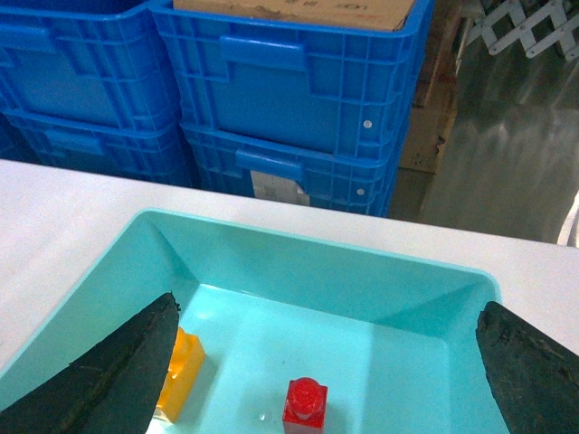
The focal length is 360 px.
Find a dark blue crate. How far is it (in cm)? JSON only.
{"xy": [156, 155], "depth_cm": 57.0}
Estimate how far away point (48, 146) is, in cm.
63.5
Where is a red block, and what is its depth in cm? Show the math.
Pixel: (304, 410)
Edge pixels: (285, 404), (325, 408)
Apparent span = sqrt((325 - 285)^2 + (408 - 404)^2) = 40 px
True span: about 3.0 cm
Depth = focal length * true span / apparent span = 360 * 3.0 / 40 = 27.0 cm
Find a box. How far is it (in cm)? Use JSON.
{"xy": [280, 306], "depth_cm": 38.4}
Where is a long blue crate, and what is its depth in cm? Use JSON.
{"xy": [83, 61], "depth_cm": 48.1}
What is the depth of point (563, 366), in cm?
7.7
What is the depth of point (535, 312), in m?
0.378
